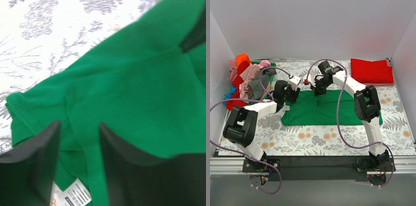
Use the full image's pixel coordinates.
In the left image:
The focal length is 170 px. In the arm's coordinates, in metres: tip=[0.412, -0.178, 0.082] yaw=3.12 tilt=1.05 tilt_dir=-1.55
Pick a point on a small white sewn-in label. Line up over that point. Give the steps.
Small white sewn-in label: pixel (72, 195)
Spot straight below the gripper: (82, 127)
Offset right in the picture ≈ -0.012 m
Offset up in the picture ≈ -0.080 m
Picture right, in the arm's axes = (cos(yaw), sin(yaw)) = (cos(3.12), sin(3.12)) = (-1.000, 0.022)
Picture up, in the arm's axes = (-sin(yaw), cos(yaw)) = (-0.022, -1.000)
Move = offset right × picture right + offset up × picture up = -0.012 × (-1.000, 0.022) + (-0.080) × (-0.022, -1.000) = (0.014, 0.080) m
Target = tip + move = (0.412, -0.178) + (0.014, 0.080) = (0.426, -0.098) m
Length of the move = √(0.014² + 0.080²) = 0.081 m
Lined up before the move (within 0.02 m)? 0.081 ≥ 0.02, so no
